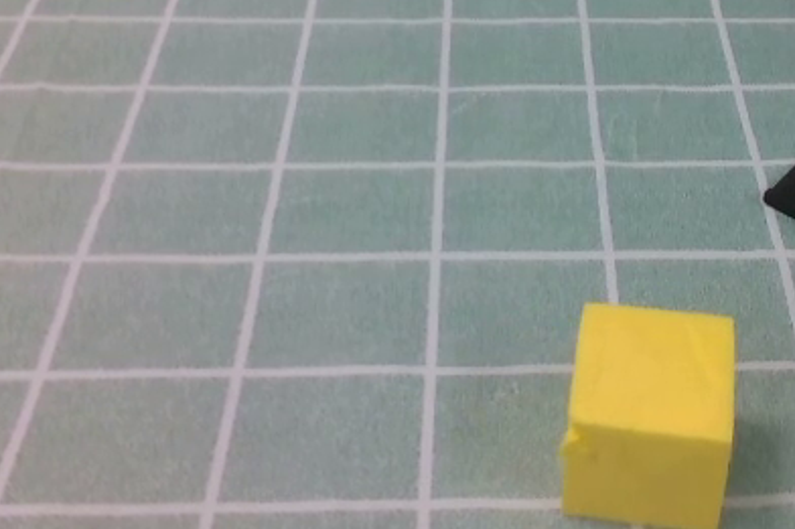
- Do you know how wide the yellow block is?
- 3.5 cm.
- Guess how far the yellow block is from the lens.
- 25.5 cm.
